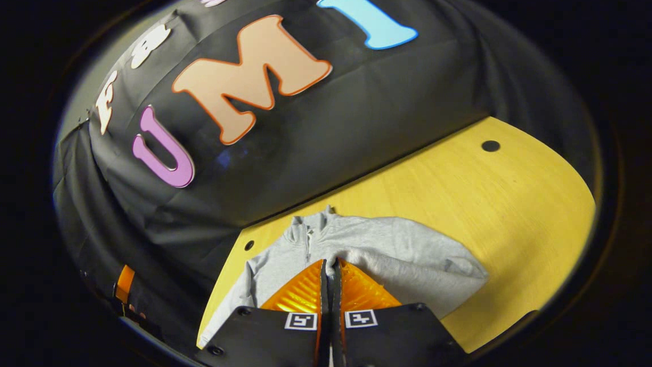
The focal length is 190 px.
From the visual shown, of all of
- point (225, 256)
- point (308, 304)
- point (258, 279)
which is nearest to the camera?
point (308, 304)

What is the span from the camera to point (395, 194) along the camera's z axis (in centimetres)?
40.0

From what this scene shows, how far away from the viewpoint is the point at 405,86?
40.4 cm

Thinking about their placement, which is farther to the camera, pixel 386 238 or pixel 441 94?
pixel 441 94

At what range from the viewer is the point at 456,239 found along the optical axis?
223mm

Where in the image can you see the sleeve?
(411, 259)

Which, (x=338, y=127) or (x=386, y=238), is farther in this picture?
(x=338, y=127)

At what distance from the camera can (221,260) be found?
687 millimetres

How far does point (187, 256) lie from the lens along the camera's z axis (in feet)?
1.95

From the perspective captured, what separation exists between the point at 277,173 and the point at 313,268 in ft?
1.60

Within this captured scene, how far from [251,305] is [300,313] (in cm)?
36.2

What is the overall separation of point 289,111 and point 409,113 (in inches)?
13.28

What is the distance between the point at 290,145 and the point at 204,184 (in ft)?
1.14

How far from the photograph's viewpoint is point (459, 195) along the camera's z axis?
0.920 feet

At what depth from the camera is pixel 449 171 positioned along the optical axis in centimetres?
34.0

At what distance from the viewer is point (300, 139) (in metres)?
0.51

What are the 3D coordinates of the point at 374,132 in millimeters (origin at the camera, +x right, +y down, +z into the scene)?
(137, -164, 490)

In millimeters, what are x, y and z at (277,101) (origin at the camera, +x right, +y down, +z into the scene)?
(-133, -258, 449)
